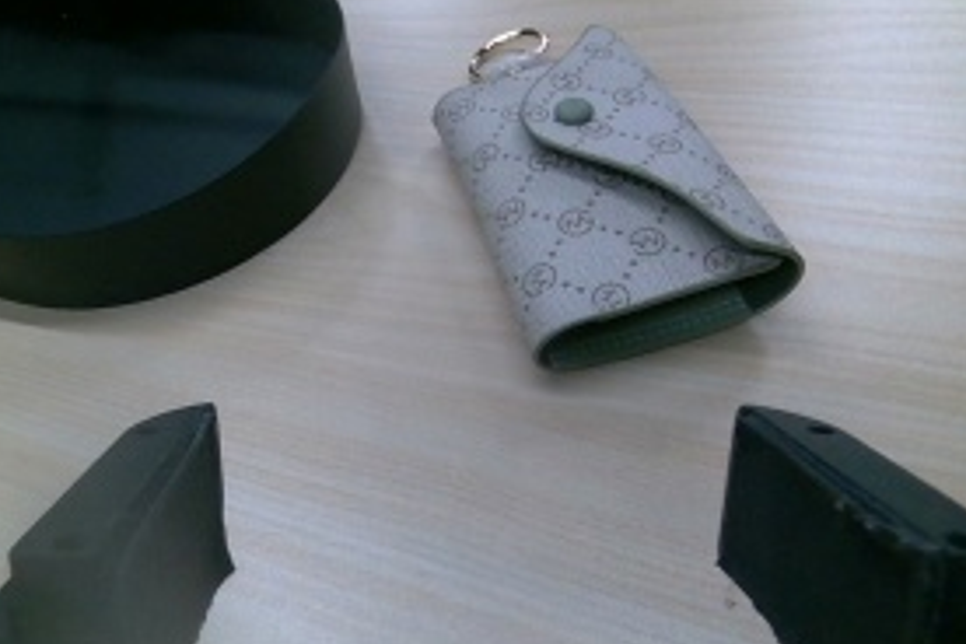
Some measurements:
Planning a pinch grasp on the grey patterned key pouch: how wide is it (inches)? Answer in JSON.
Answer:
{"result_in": 2}
